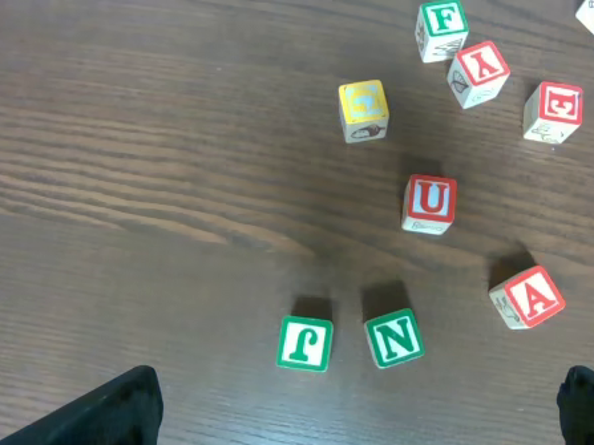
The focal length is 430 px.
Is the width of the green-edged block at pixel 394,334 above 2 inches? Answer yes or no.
No.
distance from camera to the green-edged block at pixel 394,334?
The camera is 25.7 centimeters from the green-edged block at pixel 394,334.
